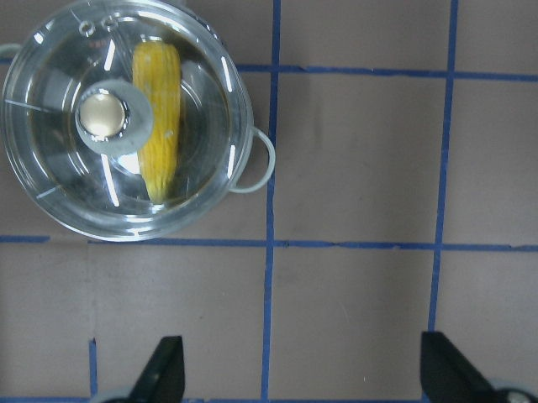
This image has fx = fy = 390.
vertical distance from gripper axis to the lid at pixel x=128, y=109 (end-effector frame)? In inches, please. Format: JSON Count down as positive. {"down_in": -4.6}
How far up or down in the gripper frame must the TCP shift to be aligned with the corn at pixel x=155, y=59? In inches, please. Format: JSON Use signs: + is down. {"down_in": -7.1}
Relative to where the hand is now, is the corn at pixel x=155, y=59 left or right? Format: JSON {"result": "left"}
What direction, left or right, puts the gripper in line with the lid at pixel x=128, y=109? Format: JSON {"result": "left"}
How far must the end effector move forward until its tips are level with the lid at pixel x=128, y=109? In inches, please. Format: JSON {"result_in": 7.3}
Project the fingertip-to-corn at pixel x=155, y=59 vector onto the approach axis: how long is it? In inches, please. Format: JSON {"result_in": 11.0}
